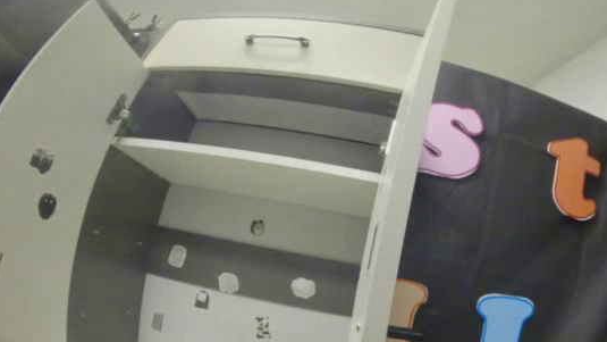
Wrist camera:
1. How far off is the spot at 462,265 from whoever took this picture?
72.8 centimeters
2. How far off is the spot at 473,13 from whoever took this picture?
162.5 centimeters
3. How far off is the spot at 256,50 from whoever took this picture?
60.1 centimeters
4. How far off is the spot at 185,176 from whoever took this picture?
72.1 centimeters
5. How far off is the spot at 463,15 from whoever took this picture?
166.7 centimeters
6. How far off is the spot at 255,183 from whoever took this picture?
64.8 centimeters
